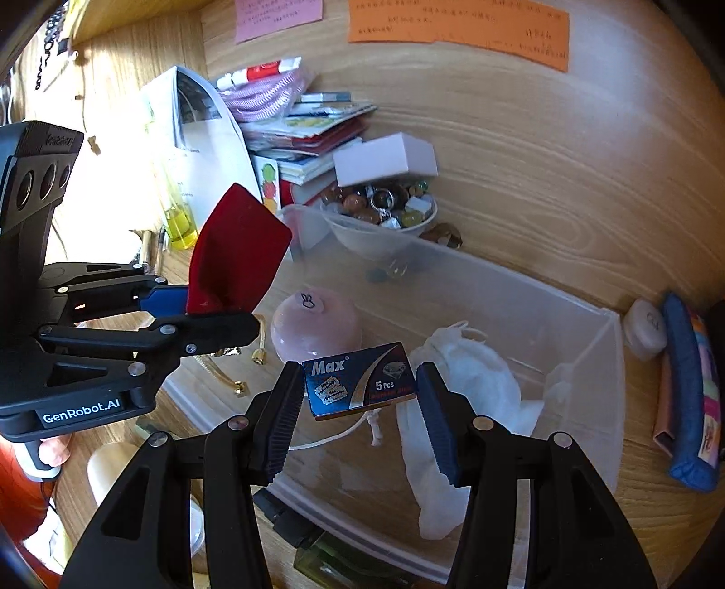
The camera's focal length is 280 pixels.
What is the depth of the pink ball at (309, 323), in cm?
17.6
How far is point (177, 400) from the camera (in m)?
0.171
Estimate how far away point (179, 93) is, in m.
0.122
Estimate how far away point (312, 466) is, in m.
0.145
